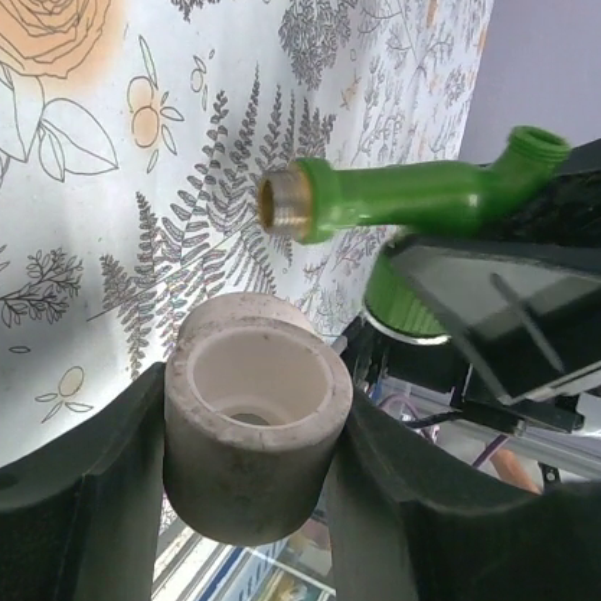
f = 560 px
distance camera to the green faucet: 17.0 cm.
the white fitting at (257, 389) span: 4.7 cm.
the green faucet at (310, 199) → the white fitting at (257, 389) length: 7.2 cm.
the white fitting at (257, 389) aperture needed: 3.3 cm.
